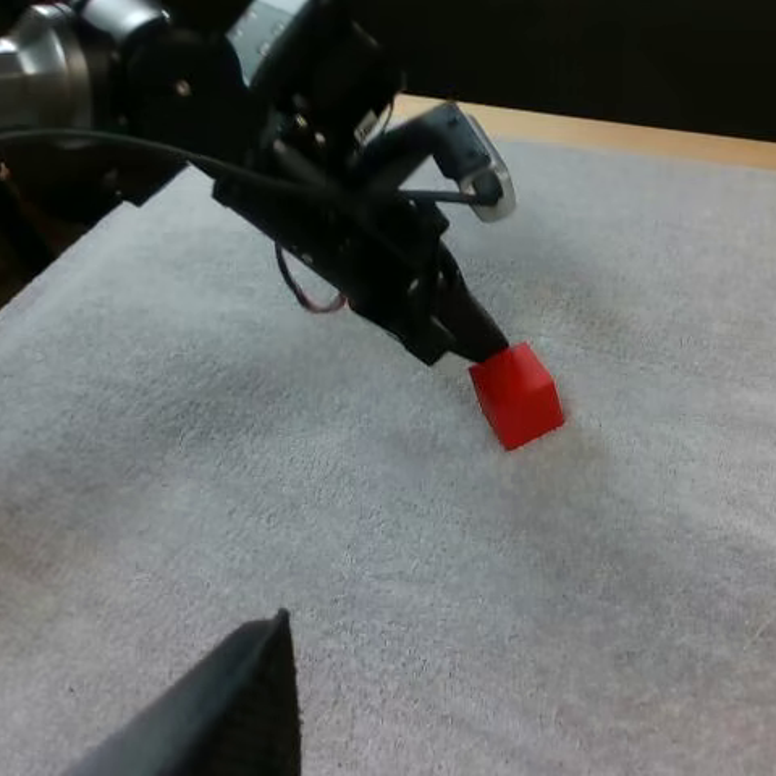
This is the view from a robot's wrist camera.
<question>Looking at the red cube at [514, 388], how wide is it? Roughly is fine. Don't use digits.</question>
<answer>Four centimetres.</answer>
